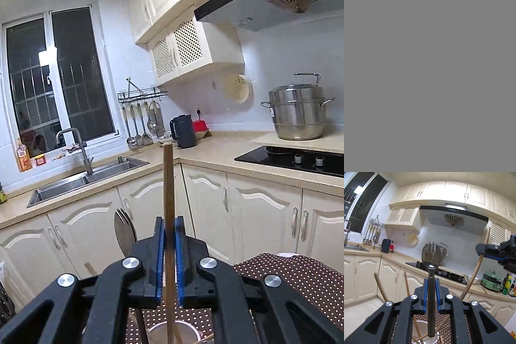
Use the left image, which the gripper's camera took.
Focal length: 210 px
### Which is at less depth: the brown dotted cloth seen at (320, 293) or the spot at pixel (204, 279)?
The spot at pixel (204, 279).

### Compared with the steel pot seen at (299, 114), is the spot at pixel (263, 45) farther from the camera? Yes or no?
Yes.

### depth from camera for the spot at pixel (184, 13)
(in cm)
109 cm.

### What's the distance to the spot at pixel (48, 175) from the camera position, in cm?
141 cm.

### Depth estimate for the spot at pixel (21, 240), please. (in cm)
86 cm.

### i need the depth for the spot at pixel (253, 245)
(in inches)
37 in.

